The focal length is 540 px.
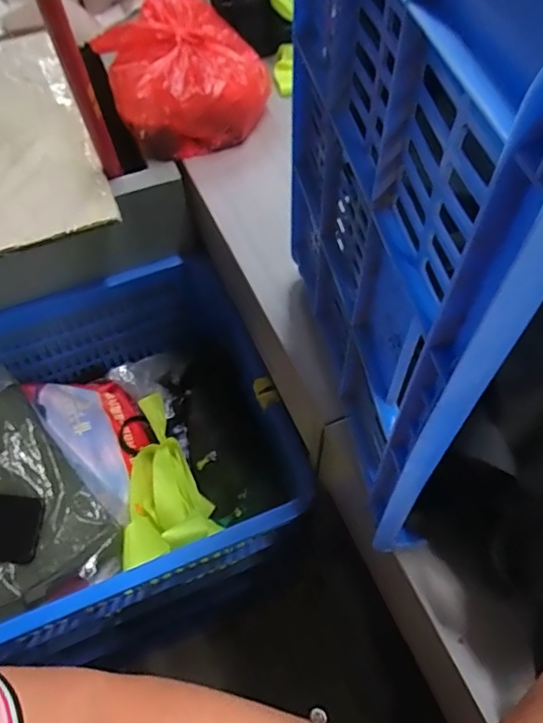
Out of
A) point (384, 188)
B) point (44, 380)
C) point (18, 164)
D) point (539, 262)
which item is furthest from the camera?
point (44, 380)

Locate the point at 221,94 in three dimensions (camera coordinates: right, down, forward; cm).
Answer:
(-6.1, -32.9, 65.2)

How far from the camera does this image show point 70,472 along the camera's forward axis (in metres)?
0.755

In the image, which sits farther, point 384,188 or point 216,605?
point 216,605

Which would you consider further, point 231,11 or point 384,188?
point 231,11

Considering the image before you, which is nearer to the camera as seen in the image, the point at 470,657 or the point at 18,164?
the point at 470,657

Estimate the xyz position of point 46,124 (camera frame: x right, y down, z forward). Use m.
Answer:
(-0.303, -0.322, 0.717)

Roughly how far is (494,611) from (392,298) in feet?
0.856

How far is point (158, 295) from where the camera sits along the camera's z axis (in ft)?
2.741

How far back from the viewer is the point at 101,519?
71.9 centimetres

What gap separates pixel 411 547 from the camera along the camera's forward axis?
0.434m

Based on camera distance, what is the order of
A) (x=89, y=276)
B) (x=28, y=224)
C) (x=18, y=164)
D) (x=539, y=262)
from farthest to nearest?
(x=89, y=276) → (x=18, y=164) → (x=28, y=224) → (x=539, y=262)

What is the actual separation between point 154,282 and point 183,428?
0.245 m

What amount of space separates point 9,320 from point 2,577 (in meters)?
0.331

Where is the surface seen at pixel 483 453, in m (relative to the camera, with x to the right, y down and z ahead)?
(0.120, 0.051, 0.308)

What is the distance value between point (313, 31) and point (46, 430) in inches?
24.88

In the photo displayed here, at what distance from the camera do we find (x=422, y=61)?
8.48 inches

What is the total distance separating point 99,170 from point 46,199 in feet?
0.253

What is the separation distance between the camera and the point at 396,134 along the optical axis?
0.807ft

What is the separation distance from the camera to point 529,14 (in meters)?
0.153

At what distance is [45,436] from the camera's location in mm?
768

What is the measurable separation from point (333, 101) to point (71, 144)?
500 mm

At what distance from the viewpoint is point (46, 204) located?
0.642 metres
